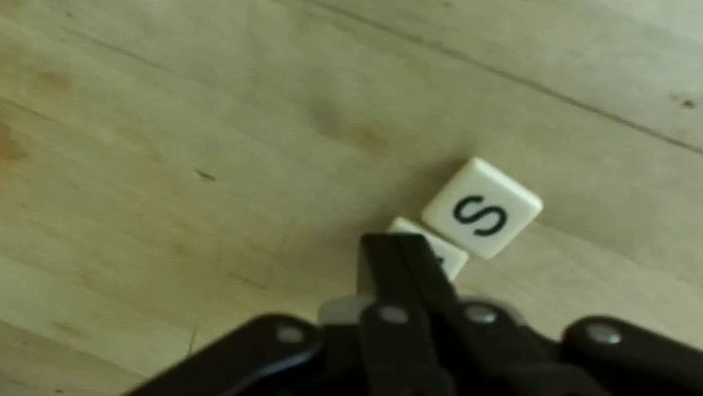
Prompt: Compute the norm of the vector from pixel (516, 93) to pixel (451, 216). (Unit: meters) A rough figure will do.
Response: around 0.03 meters

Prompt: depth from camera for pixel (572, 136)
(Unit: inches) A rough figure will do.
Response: around 6 inches

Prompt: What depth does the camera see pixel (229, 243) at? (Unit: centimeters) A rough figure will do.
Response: around 18 centimeters

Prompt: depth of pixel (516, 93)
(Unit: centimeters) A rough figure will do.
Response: around 16 centimeters

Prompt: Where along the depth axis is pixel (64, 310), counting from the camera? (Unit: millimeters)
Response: around 198 millimeters

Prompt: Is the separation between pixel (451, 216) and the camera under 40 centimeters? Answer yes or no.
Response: yes

